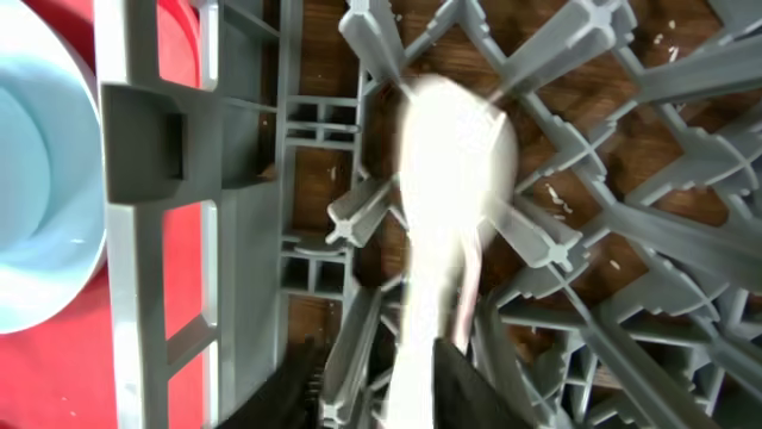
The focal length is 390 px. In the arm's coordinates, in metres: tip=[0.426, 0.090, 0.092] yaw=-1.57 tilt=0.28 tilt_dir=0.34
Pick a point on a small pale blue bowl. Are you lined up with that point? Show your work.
Small pale blue bowl: pixel (51, 159)
Spot straight below the gripper: (396, 255)
Error right in the picture ≈ -0.190 m
Error up in the picture ≈ 0.044 m
Picture right, in the arm's axes = (cos(yaw), sin(yaw)) = (cos(-1.57), sin(-1.57)) = (0.001, -1.000)
Picture up, in the arm's axes = (-sin(yaw), cos(yaw)) = (1.000, 0.001)
Move = error right × picture right + error up × picture up = -0.190 × (0.001, -1.000) + 0.044 × (1.000, 0.001) = (0.044, 0.190) m
Goal = tip + move = (0.426, 0.090) + (0.044, 0.190) = (0.470, 0.280) m
Distance to move = √(0.044² + 0.190²) = 0.195 m
Lined up (within 0.02 m)? 0.195 ≥ 0.02, so no
